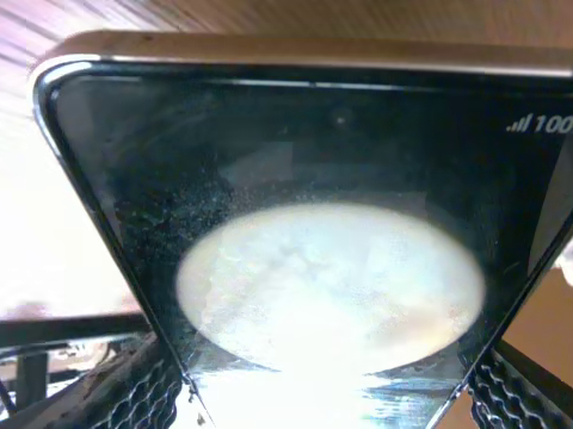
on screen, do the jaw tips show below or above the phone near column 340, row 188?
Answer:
below
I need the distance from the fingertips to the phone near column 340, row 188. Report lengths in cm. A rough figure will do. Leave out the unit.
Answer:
5
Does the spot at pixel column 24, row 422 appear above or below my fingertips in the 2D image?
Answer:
below
